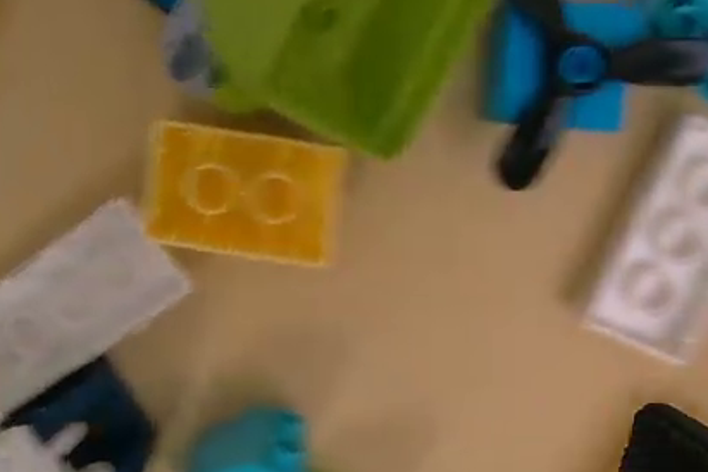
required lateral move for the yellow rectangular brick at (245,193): left
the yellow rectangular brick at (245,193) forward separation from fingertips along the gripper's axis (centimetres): 9.0
